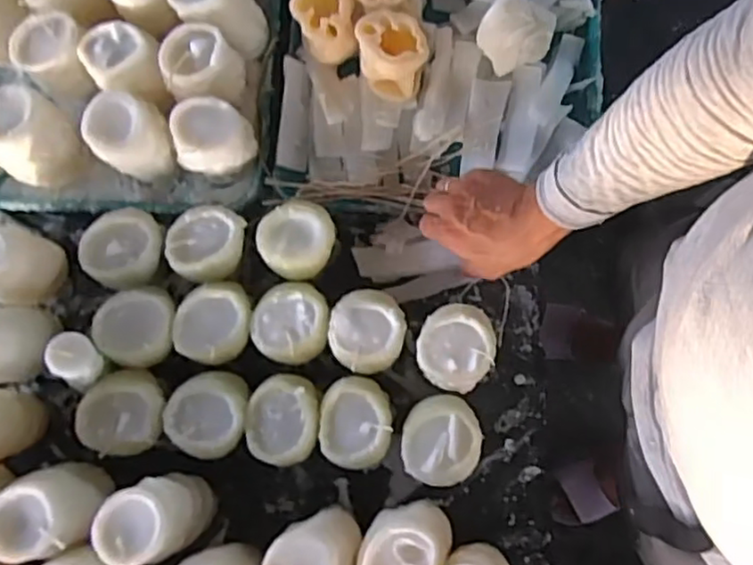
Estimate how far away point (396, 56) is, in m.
0.640
